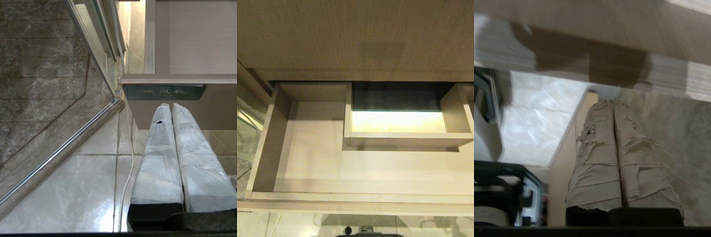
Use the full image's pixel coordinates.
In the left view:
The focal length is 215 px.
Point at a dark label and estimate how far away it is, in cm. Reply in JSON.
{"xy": [164, 93], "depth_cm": 25.0}
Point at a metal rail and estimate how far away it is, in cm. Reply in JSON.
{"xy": [41, 165], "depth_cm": 60.2}
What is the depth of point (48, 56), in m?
0.704
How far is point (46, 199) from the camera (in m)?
0.592
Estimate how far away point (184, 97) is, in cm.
26.2
